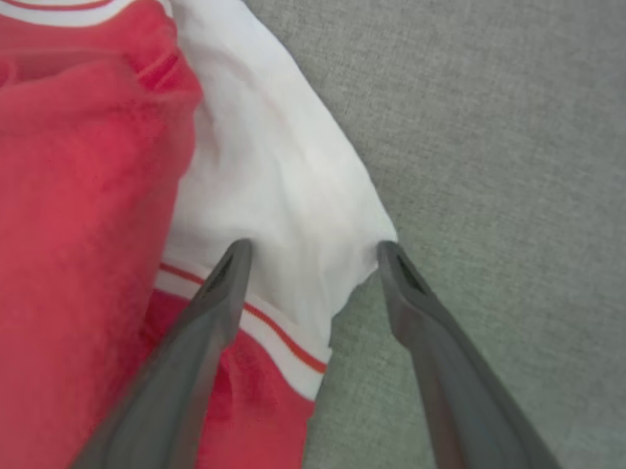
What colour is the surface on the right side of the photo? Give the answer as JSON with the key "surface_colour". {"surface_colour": "grey"}
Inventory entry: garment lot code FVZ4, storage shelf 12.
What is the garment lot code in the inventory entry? The garment lot code is FVZ4.
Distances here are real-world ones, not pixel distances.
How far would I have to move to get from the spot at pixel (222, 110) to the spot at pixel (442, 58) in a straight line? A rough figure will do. I get 8 centimetres.
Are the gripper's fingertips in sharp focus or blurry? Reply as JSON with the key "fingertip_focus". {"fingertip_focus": "blurry"}
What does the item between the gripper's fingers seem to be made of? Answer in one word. Fabric
